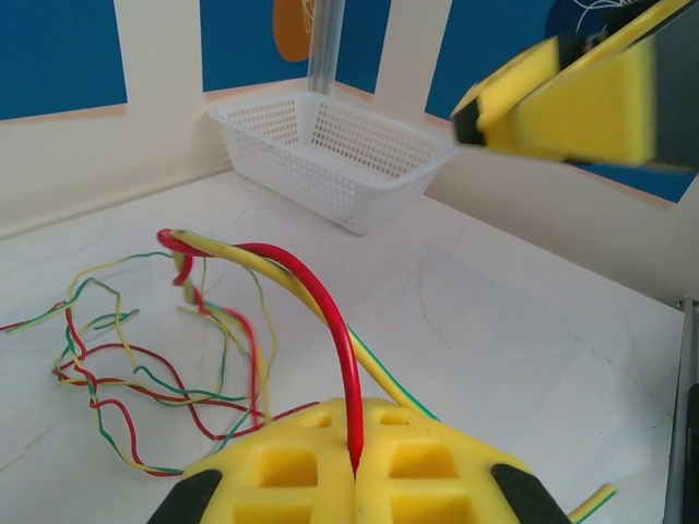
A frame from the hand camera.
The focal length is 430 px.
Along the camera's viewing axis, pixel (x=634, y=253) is 25.8 in out.
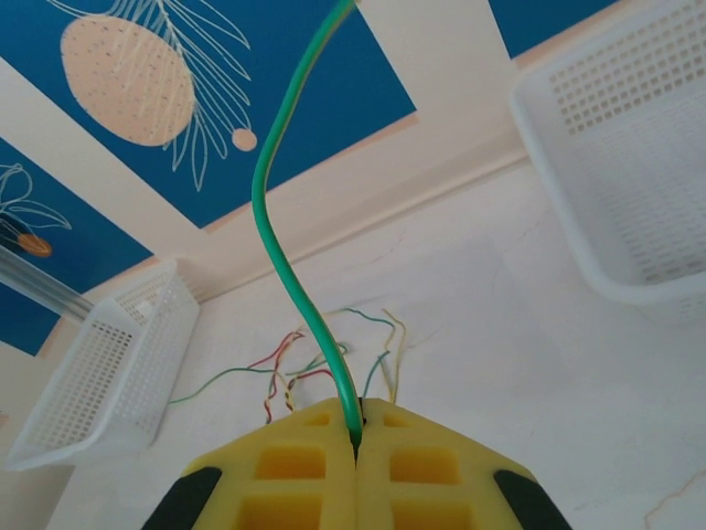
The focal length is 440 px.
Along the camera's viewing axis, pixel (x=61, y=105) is 23.2 in out.
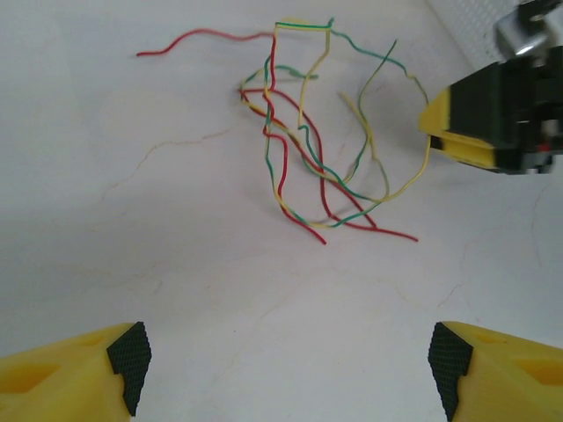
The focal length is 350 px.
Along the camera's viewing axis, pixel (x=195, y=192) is 11.3 in out.
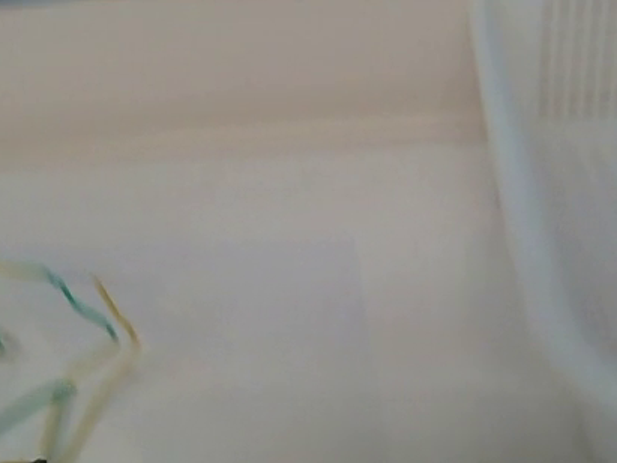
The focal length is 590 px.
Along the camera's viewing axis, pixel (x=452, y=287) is 12.9 in out.
